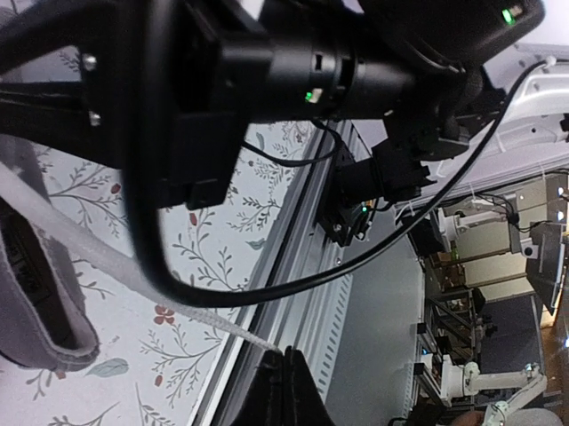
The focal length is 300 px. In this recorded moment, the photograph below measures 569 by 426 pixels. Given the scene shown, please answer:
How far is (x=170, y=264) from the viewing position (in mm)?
211

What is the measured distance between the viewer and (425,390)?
64.1 cm

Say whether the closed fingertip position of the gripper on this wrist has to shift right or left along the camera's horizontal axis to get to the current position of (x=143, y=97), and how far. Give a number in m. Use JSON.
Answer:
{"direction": "left", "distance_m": 0.037}

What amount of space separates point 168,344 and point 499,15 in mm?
252

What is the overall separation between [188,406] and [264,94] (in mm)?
213

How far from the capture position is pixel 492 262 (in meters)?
3.976

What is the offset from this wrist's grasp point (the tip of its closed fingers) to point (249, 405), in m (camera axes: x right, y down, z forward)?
(-0.008, -0.005, -0.032)

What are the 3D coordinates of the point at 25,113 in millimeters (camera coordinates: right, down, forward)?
(-89, -33, 75)

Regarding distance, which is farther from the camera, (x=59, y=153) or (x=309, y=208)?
(x=309, y=208)

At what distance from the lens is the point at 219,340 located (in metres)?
0.225

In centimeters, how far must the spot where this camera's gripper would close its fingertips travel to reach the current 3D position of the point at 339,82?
10.7

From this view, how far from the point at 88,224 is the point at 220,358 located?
143 mm

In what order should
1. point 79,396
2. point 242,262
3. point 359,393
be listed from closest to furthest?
point 79,396, point 242,262, point 359,393

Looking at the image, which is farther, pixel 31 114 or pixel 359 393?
pixel 359 393

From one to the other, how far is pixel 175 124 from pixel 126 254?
0.151 metres

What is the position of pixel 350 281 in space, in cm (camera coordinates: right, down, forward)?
(10.0, 10.7, 42.7)

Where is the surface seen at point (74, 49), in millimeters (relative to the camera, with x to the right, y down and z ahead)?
(-161, -124, 175)

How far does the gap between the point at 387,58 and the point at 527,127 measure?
0.264 meters

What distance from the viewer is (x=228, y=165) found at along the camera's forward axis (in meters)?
0.085

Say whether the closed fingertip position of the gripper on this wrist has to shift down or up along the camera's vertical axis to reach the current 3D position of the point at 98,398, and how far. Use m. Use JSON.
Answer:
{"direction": "down", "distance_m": 0.064}

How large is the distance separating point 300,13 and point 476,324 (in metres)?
3.604

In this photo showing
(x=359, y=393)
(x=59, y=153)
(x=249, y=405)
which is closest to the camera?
(x=249, y=405)

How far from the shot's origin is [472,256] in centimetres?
420.8

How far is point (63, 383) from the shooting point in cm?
12.4

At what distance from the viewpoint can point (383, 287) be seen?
530mm

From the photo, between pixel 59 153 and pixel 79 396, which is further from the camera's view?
pixel 59 153

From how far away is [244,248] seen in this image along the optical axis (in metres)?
0.277
